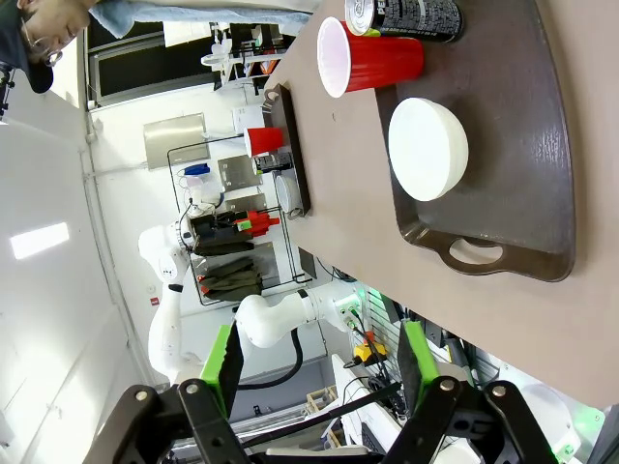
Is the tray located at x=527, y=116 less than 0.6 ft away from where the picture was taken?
No.
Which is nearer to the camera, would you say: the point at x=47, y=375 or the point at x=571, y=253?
The point at x=571, y=253 is in front.
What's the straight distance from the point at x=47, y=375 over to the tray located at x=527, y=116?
Approximately 10.5 ft.
